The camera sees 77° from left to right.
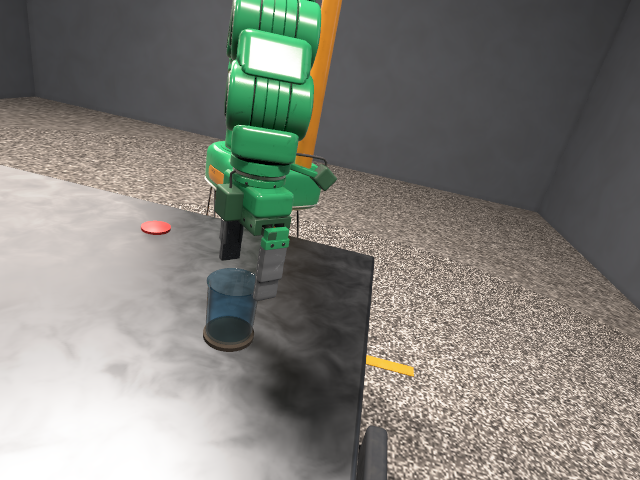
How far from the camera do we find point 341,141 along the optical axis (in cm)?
489.0

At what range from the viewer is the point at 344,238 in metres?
2.992

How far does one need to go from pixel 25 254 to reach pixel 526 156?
4991 mm

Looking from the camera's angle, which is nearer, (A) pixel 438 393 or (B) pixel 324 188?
(B) pixel 324 188

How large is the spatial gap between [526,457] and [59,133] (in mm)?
4617

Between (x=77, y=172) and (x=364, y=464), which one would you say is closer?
(x=364, y=464)

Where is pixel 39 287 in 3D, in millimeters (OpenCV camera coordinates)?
(-405, 69, 577)

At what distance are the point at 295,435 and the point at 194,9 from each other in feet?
17.169

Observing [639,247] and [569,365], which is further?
[639,247]

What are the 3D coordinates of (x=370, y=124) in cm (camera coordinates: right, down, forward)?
(60.0, -137.3, 475.9)

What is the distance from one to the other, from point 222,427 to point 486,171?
16.088ft

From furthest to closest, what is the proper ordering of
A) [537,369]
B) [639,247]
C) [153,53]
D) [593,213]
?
[153,53], [593,213], [639,247], [537,369]

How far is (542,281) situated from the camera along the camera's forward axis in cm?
297.3

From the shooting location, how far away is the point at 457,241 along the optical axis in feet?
11.143

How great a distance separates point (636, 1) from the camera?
3824mm

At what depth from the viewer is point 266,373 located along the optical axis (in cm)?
51.0

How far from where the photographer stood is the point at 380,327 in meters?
2.044

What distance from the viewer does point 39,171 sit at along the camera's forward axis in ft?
9.955

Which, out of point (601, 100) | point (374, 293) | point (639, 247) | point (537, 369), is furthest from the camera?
point (601, 100)

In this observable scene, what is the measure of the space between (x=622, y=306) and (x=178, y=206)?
3.269 meters

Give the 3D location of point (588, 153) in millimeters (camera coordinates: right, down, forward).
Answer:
(2692, -867, 4013)

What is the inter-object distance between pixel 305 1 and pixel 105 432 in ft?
1.610

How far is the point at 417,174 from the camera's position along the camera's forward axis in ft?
16.057
